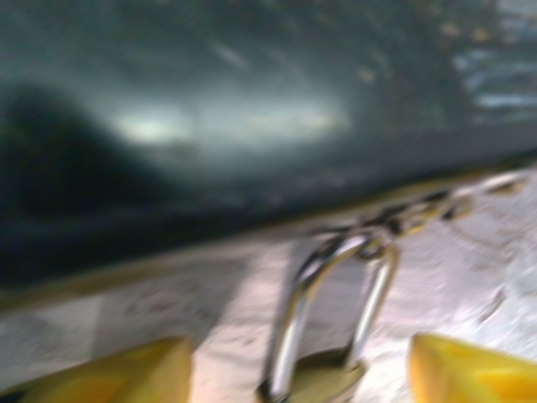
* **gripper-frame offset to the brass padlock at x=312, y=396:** Right: 3 mm, down: 4 mm and back: 9 mm
